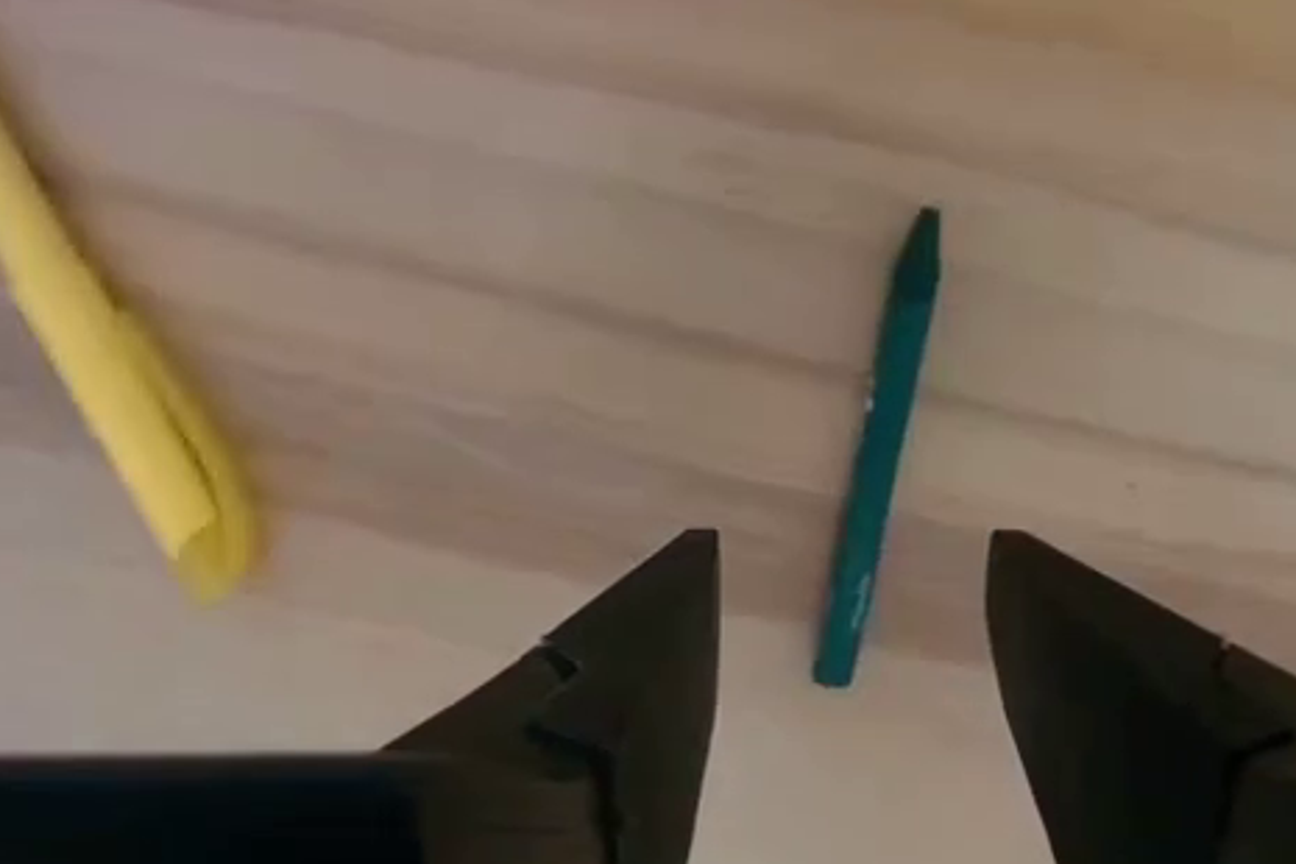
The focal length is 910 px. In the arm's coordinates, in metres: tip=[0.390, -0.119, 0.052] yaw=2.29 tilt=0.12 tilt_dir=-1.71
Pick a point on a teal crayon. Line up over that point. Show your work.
Teal crayon: pixel (907, 321)
Where the gripper would land: (860, 434)
Gap right in the picture ≈ 0.007 m
Gap up in the picture ≈ 0.020 m
Picture right, in the arm's axes = (cos(yaw), sin(yaw)) = (cos(2.29), sin(2.29)) = (-0.659, 0.752)
Picture up, in the arm's axes = (-sin(yaw), cos(yaw)) = (-0.752, -0.659)
Move = gap right · picture right + gap up · picture up = 0.007 · (-0.659, 0.752) + 0.020 · (-0.752, -0.659) = (-0.020, -0.008) m
New position = tip + move = (0.390, -0.119) + (-0.020, -0.008) = (0.370, -0.127) m
Distance to move = √((-0.020)² + (-0.008)²) = 0.022 m
Lined up already (within 0.02 m)? 0.022 ≥ 0.02, so no
